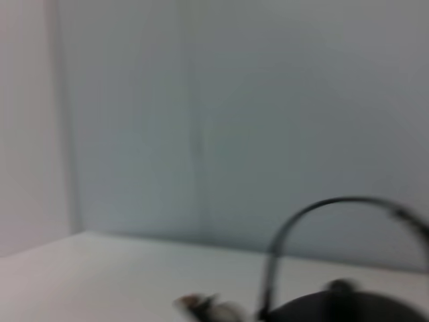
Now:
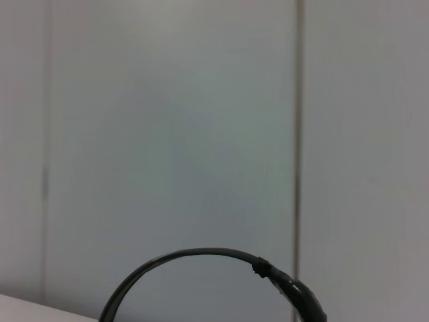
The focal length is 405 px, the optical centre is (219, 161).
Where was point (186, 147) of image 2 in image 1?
[315, 87]
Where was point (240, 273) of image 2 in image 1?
[391, 195]
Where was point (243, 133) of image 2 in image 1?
[372, 59]
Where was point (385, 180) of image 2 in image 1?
out of view
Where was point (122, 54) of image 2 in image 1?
[239, 13]
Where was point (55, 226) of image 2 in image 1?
[211, 179]
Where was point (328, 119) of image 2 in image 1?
out of view
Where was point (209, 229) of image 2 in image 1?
[352, 160]
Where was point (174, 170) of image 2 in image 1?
[308, 111]
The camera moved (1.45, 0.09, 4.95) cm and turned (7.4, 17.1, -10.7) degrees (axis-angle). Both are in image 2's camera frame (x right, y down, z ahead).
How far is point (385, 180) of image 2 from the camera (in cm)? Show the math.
Same point in image 1: out of view, so can't triangulate
Estimated depth ≈ 41.0 cm
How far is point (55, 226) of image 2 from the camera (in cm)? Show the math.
Same point in image 1: (211, 179)
Lens distortion: small
Without the rotation = (211, 179) rotated by (-7.4, -17.1, 10.7) degrees = (76, 221)
Parallax in x = 76 − 55 = 21 px
Pixels from centre = 76 − 219 = -143 px
Depth = (focal length × move right − pixels from centre × move ahead) / parallax = (405 × 1.45 − (-143) × 4.95) / 21 = (587.25 − (-707.85)) / 21 = 1295.1 / 21 = 61.7 cm
